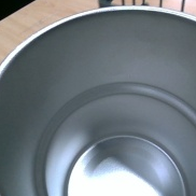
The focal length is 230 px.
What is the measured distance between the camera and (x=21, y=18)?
16.55 inches

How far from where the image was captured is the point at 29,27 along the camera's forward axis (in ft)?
1.305

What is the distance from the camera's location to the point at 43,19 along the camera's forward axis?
0.408 m

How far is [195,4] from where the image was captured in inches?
14.84

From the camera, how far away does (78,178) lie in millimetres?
112

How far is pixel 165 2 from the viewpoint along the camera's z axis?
394mm

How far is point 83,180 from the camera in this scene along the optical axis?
111mm
